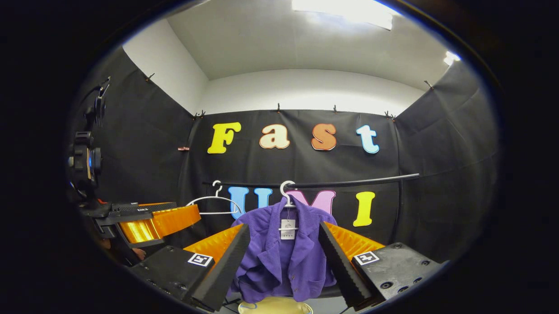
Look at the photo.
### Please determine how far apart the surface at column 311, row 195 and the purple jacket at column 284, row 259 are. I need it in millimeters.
559

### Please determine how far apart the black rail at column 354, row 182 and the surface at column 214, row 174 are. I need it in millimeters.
945

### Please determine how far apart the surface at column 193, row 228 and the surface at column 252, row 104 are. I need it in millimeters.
1485

